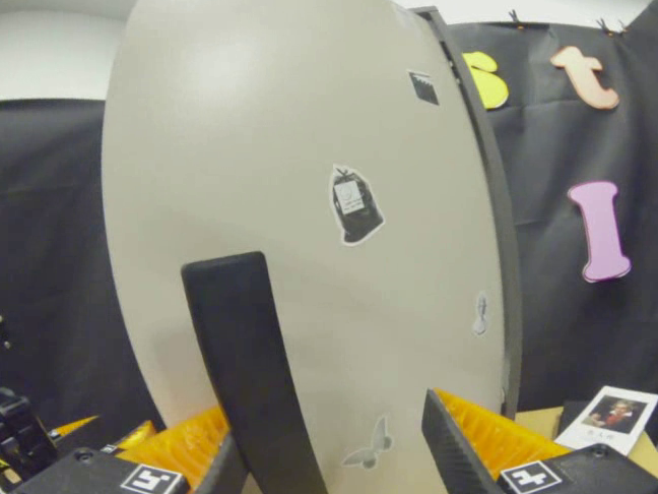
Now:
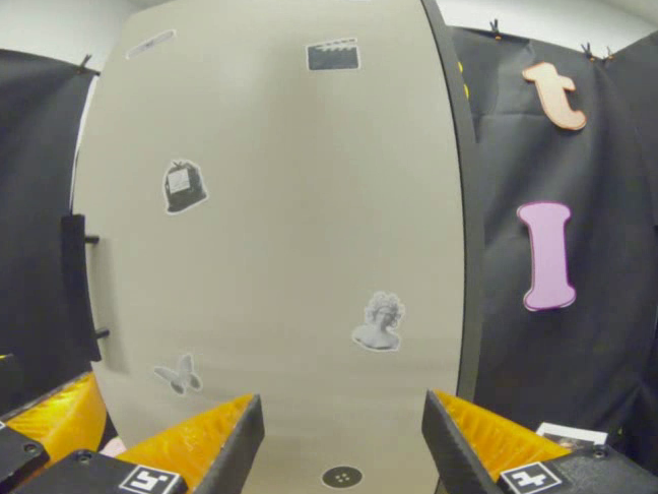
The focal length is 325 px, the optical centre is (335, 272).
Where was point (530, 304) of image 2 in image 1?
[589, 276]
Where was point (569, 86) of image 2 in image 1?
[596, 66]
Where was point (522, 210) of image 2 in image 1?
[572, 192]
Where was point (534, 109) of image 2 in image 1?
[568, 94]
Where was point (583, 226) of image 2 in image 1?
[631, 199]
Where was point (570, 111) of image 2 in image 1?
[601, 91]
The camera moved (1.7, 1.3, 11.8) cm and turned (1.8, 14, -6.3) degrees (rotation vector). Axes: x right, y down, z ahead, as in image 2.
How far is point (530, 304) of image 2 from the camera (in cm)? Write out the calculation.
Same point in image 1: (589, 276)
Lens distortion: too large to triangulate
Depth by eye ≈ 65.4 cm
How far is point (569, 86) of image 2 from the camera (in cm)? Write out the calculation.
Same point in image 1: (596, 66)
Lens distortion: too large to triangulate
Depth by eye ≈ 63.4 cm
